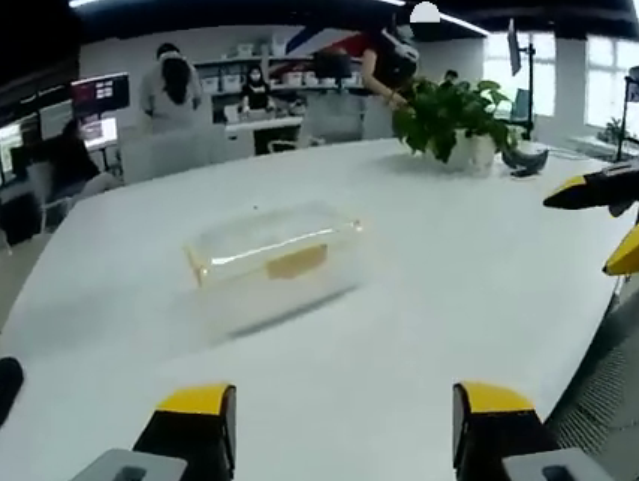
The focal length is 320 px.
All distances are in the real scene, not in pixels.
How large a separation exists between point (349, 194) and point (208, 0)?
5248mm

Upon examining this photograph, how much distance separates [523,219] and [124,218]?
34.38 inches

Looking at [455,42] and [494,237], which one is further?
[455,42]

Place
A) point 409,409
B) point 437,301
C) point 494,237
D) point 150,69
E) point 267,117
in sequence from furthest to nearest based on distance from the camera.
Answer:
point 267,117 → point 150,69 → point 494,237 → point 437,301 → point 409,409

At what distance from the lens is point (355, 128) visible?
10.133ft

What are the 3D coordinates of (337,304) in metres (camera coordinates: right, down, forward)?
(0.018, 0.069, 0.335)

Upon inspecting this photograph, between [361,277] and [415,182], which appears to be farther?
[415,182]

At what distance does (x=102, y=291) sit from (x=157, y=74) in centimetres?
236.0

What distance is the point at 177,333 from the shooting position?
30.1 cm

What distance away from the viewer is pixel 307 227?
34.3cm

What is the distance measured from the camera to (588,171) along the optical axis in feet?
3.014

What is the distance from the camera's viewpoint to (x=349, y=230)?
12.91 inches

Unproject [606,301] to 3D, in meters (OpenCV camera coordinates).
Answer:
(0.356, 0.080, 0.270)

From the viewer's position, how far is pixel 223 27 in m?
4.609

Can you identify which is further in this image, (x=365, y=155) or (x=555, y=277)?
(x=365, y=155)

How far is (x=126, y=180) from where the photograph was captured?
1006 mm

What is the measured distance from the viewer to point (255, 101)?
4.443 m

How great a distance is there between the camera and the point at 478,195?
64.4 cm

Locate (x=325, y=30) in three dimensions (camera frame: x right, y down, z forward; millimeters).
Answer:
(-5, -4176, 5359)

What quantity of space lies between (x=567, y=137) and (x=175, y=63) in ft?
19.049

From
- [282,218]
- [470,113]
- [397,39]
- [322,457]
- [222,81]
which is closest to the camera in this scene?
[322,457]

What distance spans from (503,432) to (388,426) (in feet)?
0.498

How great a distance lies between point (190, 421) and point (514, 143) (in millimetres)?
955
